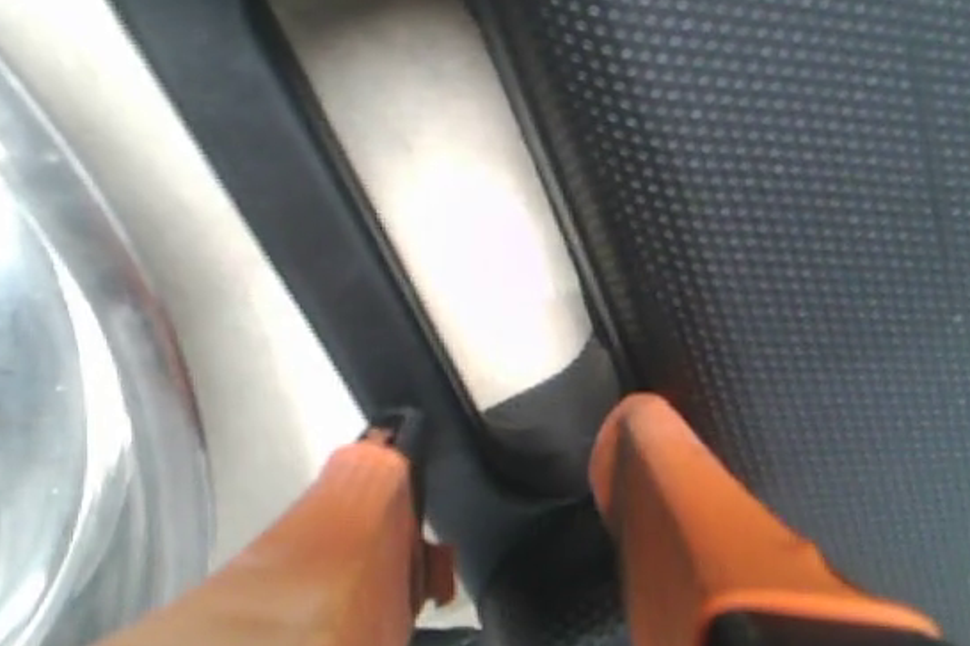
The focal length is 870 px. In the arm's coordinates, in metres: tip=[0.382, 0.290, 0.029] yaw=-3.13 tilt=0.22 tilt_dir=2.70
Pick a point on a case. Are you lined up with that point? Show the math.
Case: pixel (850, 114)
Spot straight below the gripper: (487, 343)
Offset right in the image ≈ 0.048 m
Offset up in the image ≈ 0.044 m
Image right, in the arm's axes = (cos(yaw), sin(yaw)) = (cos(-3.13), sin(-3.13)) = (-1.000, -0.012)
Image up, in the arm's axes = (-sin(yaw), cos(yaw)) = (0.012, -1.000)
Move = offset right * image right + offset up * image up = 0.048 * (-1.000, -0.012) + 0.044 * (0.012, -1.000) = (-0.047, -0.045) m
Target = tip + move = (0.382, 0.290) + (-0.047, -0.045) = (0.335, 0.245) m
Distance to move = sqrt((-0.047)^2 + (-0.045)^2) = 0.065 m
Lined up (within 0.02 m)? 0.065 >= 0.02, so no
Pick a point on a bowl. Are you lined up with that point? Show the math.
Bowl: pixel (52, 382)
Spot straight below the gripper: (487, 343)
Offset right in the image ≈ -0.069 m
Offset up in the image ≈ -0.003 m
Image right, in the arm's axes = (cos(yaw), sin(yaw)) = (cos(-3.13), sin(-3.13)) = (-1.000, -0.012)
Image up, in the arm's axes = (-sin(yaw), cos(yaw)) = (0.012, -1.000)
Move = offset right * image right + offset up * image up = -0.069 * (-1.000, -0.012) + (-0.003) * (0.012, -1.000) = (0.069, 0.004) m
Target = tip + move = (0.382, 0.290) + (0.069, 0.004) = (0.451, 0.294) m
Distance to move = sqrt(0.069^2 + 0.004^2) = 0.069 m
Lined up (within 0.02 m)? 0.069 >= 0.02, so no
